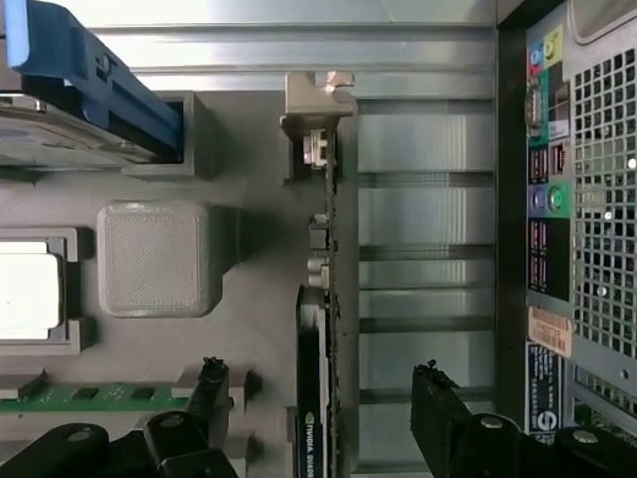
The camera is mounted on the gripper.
the spot at pixel <314, 375> camera distance ... 18cm
the spot at pixel <258, 136> depth from viewpoint ... 25cm
the spot at pixel <581, 166> distance from lens ... 21cm
camera depth of the spot at pixel <275, 356> ... 26cm
estimated depth of the spot at pixel <176, 251> ... 11cm
viewer distance to the spot at pixel <473, 341> ... 27cm
depth at the spot at pixel <272, 394> ... 26cm
